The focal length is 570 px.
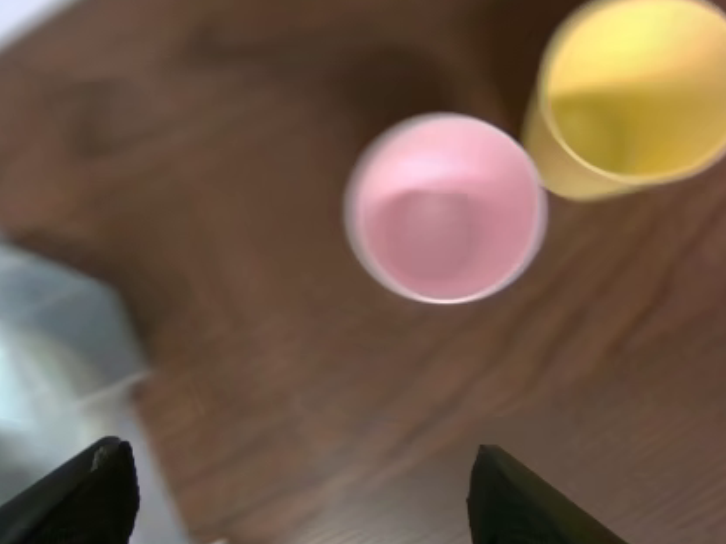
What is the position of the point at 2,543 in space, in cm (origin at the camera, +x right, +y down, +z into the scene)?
(-4.0, 3.0, 5.7)

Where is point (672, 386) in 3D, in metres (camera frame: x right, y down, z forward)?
(0.155, 0.058, 0.305)

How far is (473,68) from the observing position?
0.325 m

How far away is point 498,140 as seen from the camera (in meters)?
0.238

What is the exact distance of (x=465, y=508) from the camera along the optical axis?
0.300 m

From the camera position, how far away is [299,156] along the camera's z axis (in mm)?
326

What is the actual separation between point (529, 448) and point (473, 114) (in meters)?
0.182

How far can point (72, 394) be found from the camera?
0.225 meters

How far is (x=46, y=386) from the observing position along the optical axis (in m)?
0.236

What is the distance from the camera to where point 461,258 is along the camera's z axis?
309 mm

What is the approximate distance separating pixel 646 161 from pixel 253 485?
264 mm

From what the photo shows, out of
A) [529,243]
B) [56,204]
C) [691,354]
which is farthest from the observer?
[56,204]

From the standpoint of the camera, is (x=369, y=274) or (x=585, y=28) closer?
(x=585, y=28)

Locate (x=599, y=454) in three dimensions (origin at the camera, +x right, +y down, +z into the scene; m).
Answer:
(0.120, 0.094, 0.304)

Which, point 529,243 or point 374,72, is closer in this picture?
point 529,243

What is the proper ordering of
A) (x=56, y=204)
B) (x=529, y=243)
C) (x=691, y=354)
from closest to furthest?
(x=529, y=243) < (x=691, y=354) < (x=56, y=204)

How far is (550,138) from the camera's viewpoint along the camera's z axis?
247 mm

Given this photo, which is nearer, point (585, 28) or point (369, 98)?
point (585, 28)

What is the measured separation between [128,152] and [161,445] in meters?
0.177

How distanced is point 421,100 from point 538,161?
77 millimetres

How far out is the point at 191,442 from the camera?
31.5 centimetres

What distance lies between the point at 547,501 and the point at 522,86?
28.7 centimetres

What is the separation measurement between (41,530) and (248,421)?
258 mm
